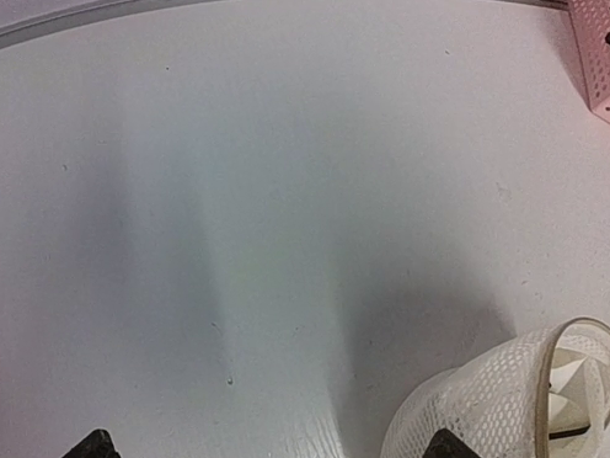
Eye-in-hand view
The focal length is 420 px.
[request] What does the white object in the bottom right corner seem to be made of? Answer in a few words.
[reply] Mesh fabric
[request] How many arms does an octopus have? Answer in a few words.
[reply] Eight arms
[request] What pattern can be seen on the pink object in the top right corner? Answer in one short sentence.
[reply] It has a pattern of small holes.
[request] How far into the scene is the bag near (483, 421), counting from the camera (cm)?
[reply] That's 17.9cm.
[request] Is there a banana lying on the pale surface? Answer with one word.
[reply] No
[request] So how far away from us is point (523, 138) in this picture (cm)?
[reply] It's roughly 40.3cm from the lens.
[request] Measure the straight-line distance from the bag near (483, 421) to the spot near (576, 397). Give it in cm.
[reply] I get 12.3cm.
